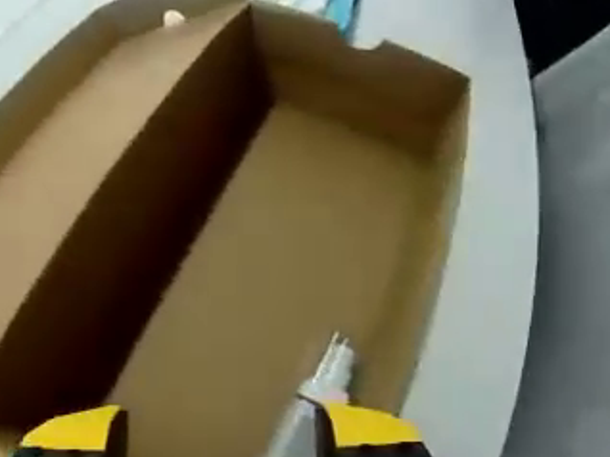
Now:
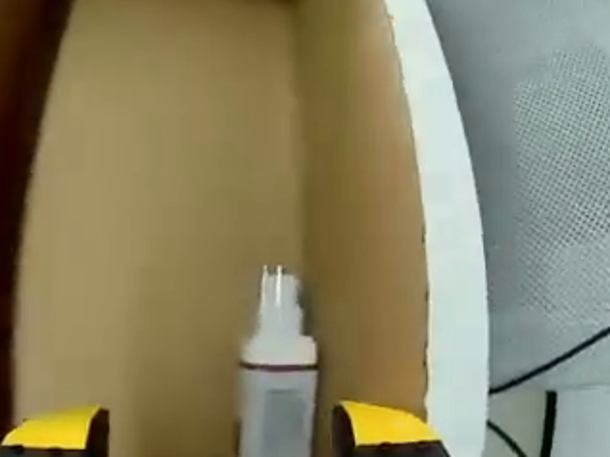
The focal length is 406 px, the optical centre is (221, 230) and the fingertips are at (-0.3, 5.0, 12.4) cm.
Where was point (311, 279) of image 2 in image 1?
[365, 359]
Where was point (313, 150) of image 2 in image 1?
[399, 271]
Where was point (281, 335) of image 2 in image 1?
[328, 384]
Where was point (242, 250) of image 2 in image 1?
[324, 324]
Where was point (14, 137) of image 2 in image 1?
[194, 202]
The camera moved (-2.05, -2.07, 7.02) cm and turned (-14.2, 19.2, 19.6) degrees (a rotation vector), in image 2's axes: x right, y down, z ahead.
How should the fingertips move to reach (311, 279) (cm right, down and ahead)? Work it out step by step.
In image 1: (365, 359)
Lens distortion: too large to triangulate
Estimated depth ~ 16.7 cm
Right of the camera = (x - centre x) * depth / focal length = (311 - 221) * 16.7 / 406 = 3.7 cm
Down from the camera = (y - centre y) * depth / focal length = (279 - 230) * 16.7 / 406 = 2.0 cm
From the fingertips = (right, down, depth) - fingertips = (3.7, 2.0, 16.7) - (-0.3, 5.0, 12.4) = (4.0, -3.0, 4.3) cm
Between the fingers? no
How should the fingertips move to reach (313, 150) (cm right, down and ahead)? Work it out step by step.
In image 1: (399, 271)
Lens distortion: too large to triangulate
Estimated depth ~ 17.7 cm
Right of the camera = (x - centre x) * depth / focal length = (313 - 221) * 17.7 / 406 = 4.0 cm
Down from the camera = (y - centre y) * depth / focal length = (150 - 230) * 17.7 / 406 = -3.5 cm
From the fingertips = (right, down, depth) - fingertips = (4.0, -3.5, 17.7) - (-0.3, 5.0, 12.4) = (4.3, -8.5, 5.3) cm
Between the fingers? no
